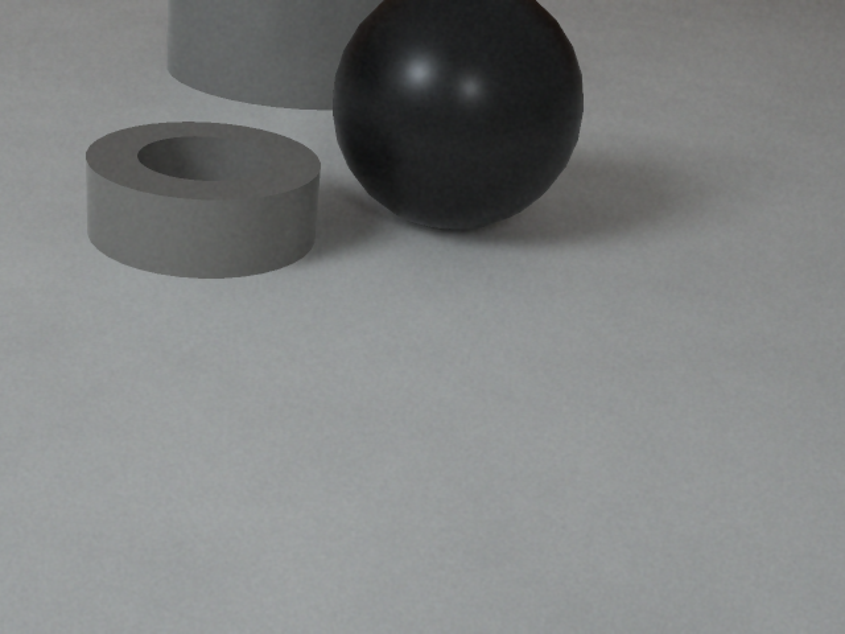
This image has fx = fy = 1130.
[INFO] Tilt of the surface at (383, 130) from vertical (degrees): 0
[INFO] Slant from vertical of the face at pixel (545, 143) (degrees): 0
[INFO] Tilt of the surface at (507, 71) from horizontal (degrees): 63
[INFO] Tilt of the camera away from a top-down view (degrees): 64
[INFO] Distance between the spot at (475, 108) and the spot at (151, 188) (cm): 7
